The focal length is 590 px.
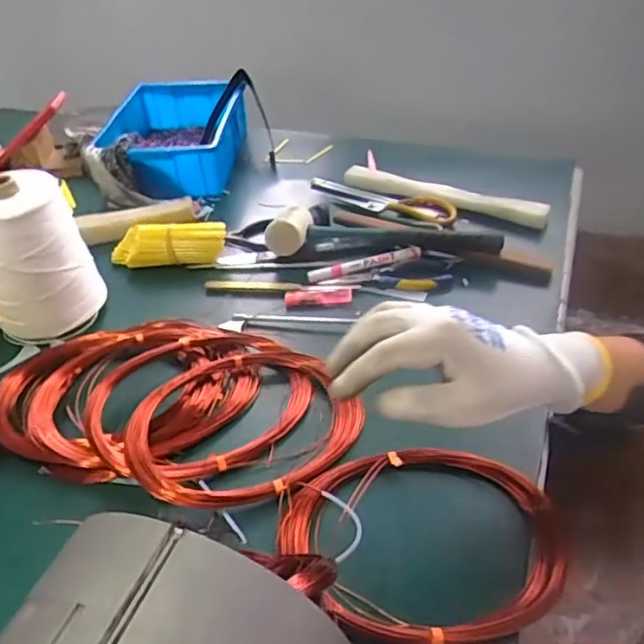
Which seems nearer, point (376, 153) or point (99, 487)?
point (99, 487)

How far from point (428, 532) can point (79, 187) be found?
84.8 centimetres

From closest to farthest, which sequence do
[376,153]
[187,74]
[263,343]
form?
[263,343] < [376,153] < [187,74]

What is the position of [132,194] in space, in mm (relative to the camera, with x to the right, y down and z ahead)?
(-279, -188, 872)

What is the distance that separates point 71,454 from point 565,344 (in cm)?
41.1

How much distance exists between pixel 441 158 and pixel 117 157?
522 millimetres

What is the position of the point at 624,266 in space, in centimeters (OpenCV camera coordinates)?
(72.7, -13.4, 141.9)

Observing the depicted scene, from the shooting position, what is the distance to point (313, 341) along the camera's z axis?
0.662 meters

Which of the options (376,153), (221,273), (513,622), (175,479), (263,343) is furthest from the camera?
(376,153)

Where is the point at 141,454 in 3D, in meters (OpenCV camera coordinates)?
(-0.154, 0.114, 0.505)

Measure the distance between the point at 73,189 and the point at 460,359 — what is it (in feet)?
2.888

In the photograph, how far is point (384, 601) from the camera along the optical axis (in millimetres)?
442

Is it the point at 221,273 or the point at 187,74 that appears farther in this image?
the point at 187,74

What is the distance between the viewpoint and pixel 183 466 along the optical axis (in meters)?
0.508

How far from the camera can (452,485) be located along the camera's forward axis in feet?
1.621

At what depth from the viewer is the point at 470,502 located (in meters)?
0.484

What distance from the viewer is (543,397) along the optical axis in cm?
38.0

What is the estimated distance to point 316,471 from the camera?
500 millimetres

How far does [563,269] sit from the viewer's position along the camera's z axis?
722mm

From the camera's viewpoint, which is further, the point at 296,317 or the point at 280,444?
the point at 296,317

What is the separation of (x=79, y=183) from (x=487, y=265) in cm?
70.7

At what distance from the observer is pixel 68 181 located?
1013mm

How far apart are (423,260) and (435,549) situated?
0.375 m
